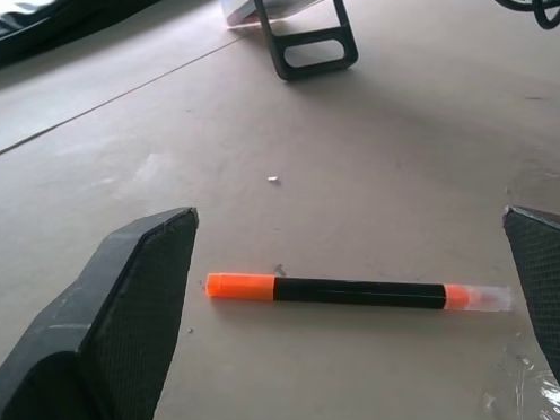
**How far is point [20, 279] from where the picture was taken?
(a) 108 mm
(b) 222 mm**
b

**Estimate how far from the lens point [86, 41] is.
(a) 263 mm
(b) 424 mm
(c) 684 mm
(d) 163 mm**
b

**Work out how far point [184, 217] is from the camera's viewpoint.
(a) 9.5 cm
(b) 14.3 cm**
a

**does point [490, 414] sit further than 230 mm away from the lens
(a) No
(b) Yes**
a

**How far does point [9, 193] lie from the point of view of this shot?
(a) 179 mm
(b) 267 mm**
b

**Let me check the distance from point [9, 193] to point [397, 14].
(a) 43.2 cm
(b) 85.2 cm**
a

